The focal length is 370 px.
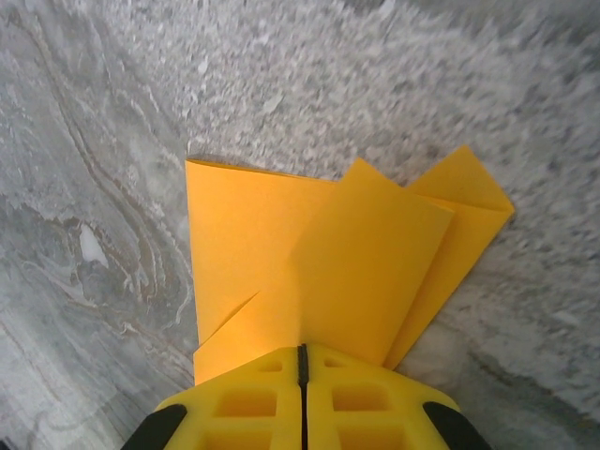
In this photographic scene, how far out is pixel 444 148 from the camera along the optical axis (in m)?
0.062

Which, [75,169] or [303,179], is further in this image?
[75,169]

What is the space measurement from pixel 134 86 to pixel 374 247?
0.084m

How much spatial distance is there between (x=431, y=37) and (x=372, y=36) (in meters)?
0.010

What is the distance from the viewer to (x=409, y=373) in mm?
78

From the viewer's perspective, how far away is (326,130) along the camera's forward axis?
74 millimetres

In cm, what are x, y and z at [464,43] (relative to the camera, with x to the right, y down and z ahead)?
(2.5, -2.8, 5.6)

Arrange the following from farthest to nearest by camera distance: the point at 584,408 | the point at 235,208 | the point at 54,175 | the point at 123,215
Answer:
the point at 54,175
the point at 123,215
the point at 235,208
the point at 584,408

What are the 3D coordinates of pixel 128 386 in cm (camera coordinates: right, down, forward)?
(-8.1, 7.6, 17.1)

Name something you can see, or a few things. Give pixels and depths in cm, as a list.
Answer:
- sheet (273, 245): 9.0 cm

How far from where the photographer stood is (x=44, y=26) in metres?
0.126

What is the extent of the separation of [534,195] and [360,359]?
0.050m

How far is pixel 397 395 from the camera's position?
6.6cm

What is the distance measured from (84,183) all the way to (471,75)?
138 millimetres

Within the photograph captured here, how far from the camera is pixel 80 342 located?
0.193 metres

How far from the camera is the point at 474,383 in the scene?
0.070m

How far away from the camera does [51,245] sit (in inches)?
7.05

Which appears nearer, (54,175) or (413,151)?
(413,151)
